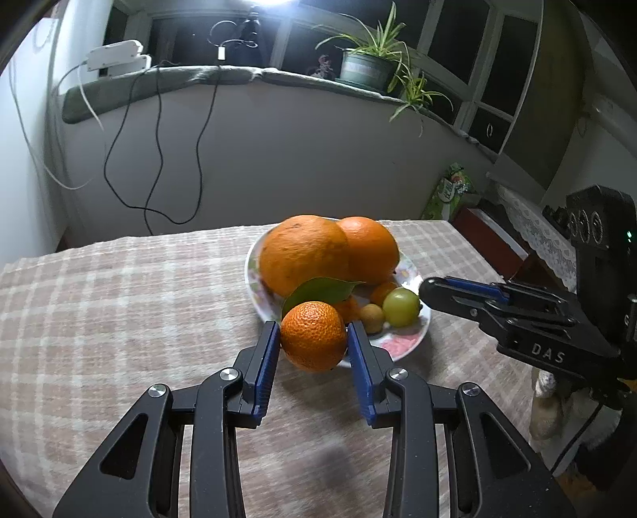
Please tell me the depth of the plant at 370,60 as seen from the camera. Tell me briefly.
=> Roughly 45.2 centimetres from the viewpoint.
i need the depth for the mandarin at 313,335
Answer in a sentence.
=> The mandarin at 313,335 sits about 10.9 centimetres away.
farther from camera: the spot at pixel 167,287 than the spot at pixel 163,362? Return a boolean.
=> True
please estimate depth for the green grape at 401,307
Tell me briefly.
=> Somewhere near 19.2 centimetres.
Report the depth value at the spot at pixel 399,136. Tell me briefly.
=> Depth: 60.8 centimetres.
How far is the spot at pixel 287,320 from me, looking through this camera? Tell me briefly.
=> 11.8 centimetres.
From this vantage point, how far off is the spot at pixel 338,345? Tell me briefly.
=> Somewhere near 11.1 centimetres.
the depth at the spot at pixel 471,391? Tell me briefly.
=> Roughly 6.2 centimetres from the viewpoint.
